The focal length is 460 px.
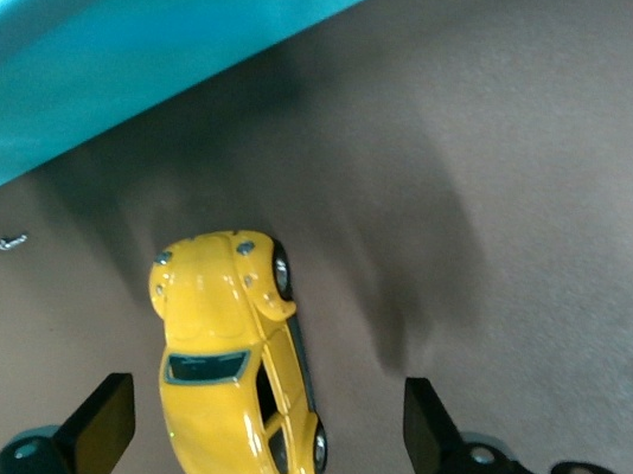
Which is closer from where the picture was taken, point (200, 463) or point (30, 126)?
point (30, 126)

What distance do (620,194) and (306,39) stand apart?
0.104 meters

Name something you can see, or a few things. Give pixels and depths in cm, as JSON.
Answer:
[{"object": "turquoise bin", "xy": [94, 58], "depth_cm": 9.7}, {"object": "yellow beetle car", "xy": [232, 365], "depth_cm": 14.6}]

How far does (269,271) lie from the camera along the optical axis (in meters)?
0.150

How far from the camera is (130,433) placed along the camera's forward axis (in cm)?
15.1

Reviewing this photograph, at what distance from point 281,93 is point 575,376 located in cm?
13.2

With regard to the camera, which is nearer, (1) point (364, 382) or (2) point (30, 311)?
(1) point (364, 382)

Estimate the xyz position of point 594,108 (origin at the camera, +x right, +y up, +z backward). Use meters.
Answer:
(0.078, 0.036, -0.130)

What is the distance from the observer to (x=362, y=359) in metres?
0.168

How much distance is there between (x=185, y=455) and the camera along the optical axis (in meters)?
0.152

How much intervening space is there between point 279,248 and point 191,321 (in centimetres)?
3.9

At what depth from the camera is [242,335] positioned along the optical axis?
14.9 centimetres

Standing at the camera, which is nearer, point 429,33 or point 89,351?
point 429,33

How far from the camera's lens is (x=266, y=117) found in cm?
15.3

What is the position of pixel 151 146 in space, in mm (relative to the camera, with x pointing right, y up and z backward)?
(-61, 34, -167)

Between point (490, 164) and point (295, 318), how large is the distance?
0.277 ft

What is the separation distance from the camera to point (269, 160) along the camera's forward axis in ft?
0.516

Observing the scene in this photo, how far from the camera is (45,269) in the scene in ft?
0.634
